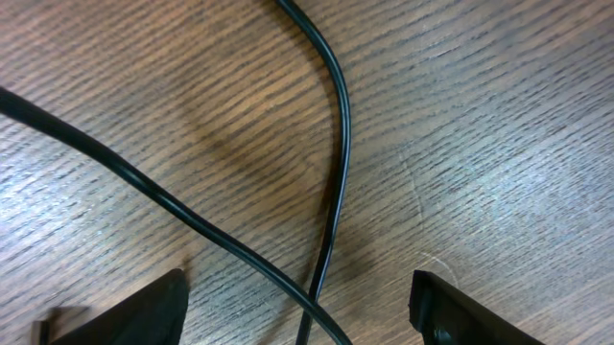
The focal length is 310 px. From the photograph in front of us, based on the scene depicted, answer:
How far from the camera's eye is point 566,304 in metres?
0.128

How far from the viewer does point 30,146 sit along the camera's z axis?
8.3cm

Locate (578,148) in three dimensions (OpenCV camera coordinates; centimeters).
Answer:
(9.9, -0.8, 11.0)

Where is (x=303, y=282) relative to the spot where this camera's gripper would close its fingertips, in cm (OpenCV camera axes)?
(0.0, 0.3, 1.1)

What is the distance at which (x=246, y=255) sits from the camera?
0.318 ft

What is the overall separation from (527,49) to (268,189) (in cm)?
9.4

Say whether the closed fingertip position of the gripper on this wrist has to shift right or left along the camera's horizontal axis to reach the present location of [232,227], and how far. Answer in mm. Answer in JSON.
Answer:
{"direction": "left", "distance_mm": 22}

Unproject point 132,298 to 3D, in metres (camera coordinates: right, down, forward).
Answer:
(-0.039, 0.029, 0.071)

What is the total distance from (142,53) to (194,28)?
1.5 cm

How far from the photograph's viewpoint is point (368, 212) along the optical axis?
104 millimetres

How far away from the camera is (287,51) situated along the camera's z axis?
88mm

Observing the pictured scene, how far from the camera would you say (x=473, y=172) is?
10.6cm

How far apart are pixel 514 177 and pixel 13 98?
0.489 ft

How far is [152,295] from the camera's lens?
0.073 m

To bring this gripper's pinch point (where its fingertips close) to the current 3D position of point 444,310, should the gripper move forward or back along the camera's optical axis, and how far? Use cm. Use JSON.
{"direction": "back", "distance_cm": 1.9}

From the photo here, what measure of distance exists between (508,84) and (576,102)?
28 mm

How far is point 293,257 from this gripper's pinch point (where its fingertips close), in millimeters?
11

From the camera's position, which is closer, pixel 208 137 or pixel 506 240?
pixel 208 137

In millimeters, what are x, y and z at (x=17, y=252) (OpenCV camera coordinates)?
(-83, 23, 89)

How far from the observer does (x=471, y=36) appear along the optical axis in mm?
95

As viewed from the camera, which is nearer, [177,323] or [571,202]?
[177,323]

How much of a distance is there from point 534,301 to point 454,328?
0.080m

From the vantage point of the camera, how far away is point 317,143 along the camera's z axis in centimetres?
9.5
